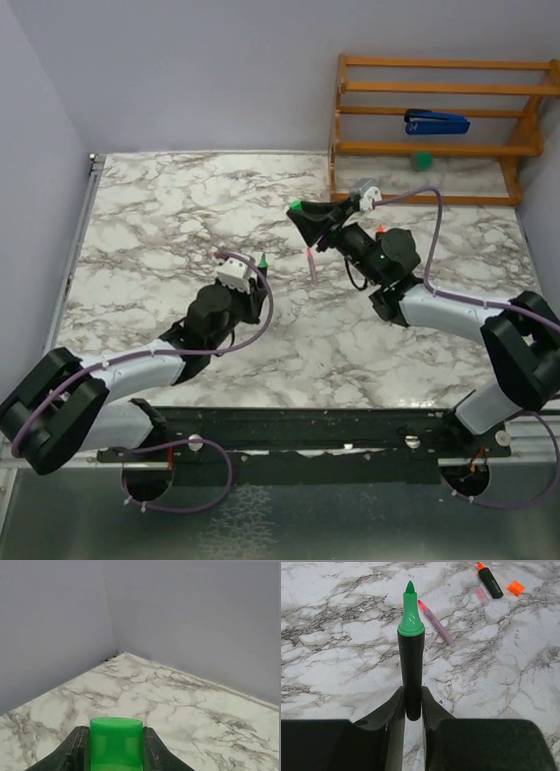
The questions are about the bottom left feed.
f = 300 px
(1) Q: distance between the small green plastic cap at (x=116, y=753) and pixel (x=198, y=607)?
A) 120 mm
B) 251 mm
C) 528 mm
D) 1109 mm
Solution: C
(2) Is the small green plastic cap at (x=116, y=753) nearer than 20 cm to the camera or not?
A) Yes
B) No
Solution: A
